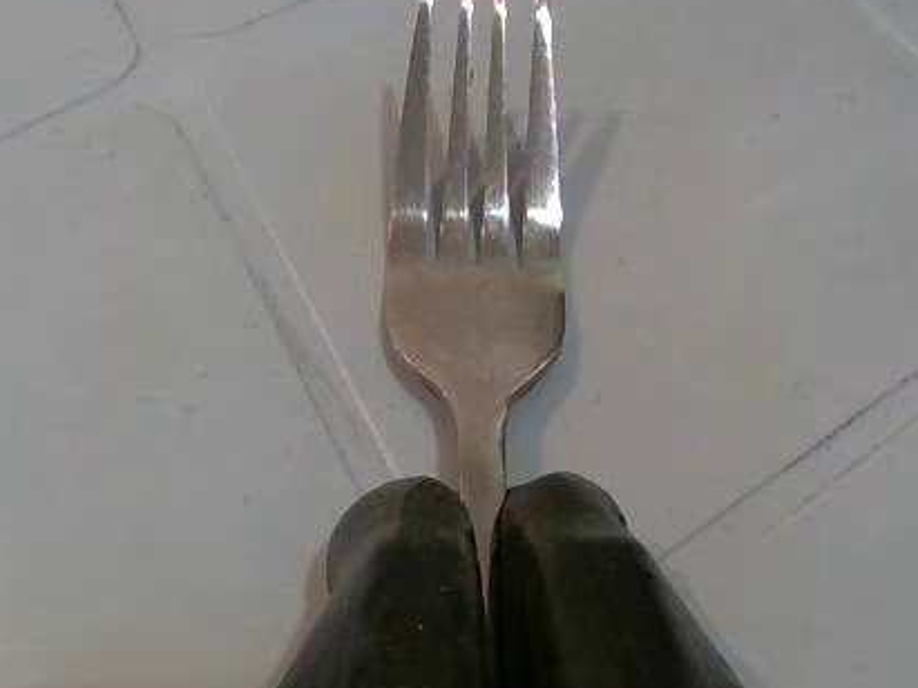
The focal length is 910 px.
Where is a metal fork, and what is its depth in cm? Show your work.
Position in the image: (472, 298)
Edges: (385, 280), (563, 280)
Apparent size = 563 − 385 = 178 px
Real size ≈ 2.5 cm
Distance = focal length × real size ÷ apparent size = 910 × 2.5 ÷ 178 = 12.8 cm
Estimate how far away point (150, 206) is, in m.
0.12
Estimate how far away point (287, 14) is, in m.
0.14
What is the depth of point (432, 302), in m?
0.12
